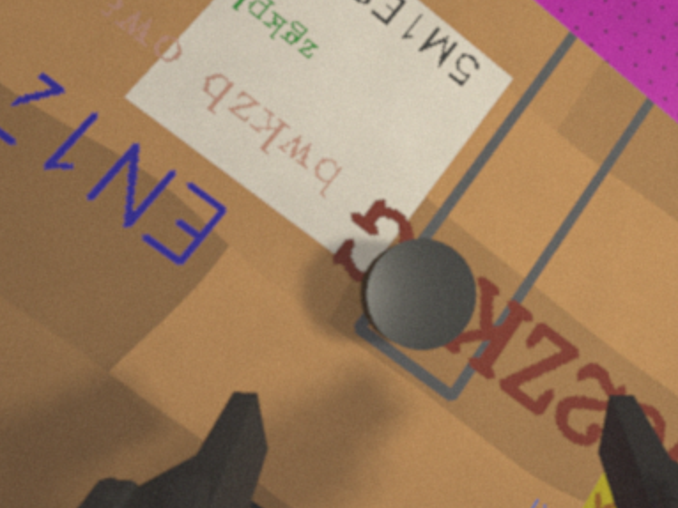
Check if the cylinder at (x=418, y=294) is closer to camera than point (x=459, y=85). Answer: yes
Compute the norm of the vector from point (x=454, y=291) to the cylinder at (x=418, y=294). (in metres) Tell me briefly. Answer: The direct distance between point (x=454, y=291) and the cylinder at (x=418, y=294) works out to 0.011 metres.
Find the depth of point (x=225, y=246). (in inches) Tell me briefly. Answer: The camera sees point (x=225, y=246) at a depth of 7.1 inches.
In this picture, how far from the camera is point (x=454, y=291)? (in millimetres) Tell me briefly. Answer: In this image, the depth of point (x=454, y=291) is roughly 164 millimetres.
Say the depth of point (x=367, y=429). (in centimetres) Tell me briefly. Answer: Measured from the camera, point (x=367, y=429) is 18.1 centimetres away.
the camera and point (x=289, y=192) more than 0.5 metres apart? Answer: no
